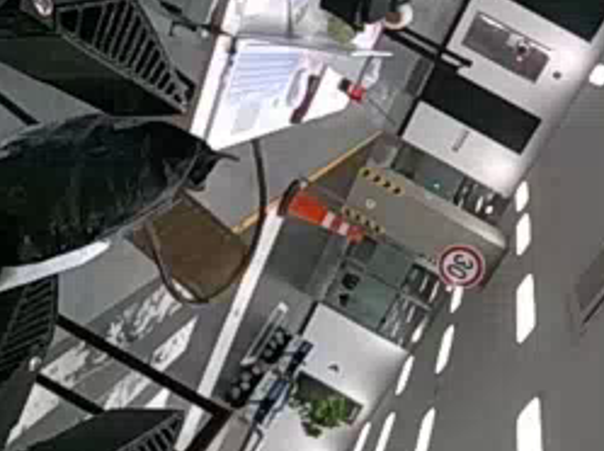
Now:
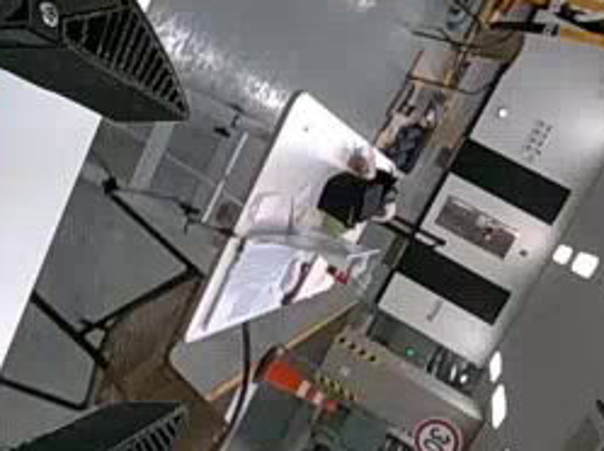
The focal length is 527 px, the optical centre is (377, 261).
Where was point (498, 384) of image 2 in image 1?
[523, 213]
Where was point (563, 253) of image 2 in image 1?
[601, 73]
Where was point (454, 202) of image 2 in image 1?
[483, 19]
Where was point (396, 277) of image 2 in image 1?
[420, 107]
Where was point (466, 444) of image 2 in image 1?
[490, 270]
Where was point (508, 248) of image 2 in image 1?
[540, 70]
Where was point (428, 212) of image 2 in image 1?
[454, 31]
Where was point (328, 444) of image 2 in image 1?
[358, 274]
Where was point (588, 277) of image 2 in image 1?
out of view
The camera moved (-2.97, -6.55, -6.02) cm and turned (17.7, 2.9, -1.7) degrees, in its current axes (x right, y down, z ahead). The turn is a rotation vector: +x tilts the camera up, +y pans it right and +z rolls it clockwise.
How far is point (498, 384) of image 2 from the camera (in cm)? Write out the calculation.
Same point in image 1: (523, 213)
Lens distortion: small
Without the rotation = (523, 213) rotated by (-17.7, -2.9, 1.7) degrees = (496, 381)
Parallax in y = 381 - 384 = -3 px, too small to triangulate
Depth ≈ 806.4 cm
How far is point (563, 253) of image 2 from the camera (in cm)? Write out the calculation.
Same point in image 1: (601, 73)
Lens distortion: small
Without the rotation = (601, 73) rotated by (-17.7, -2.9, 1.7) degrees = (561, 251)
Parallax in x = 561 - 563 = -2 px, too small to triangulate
Depth ≈ 849.1 cm
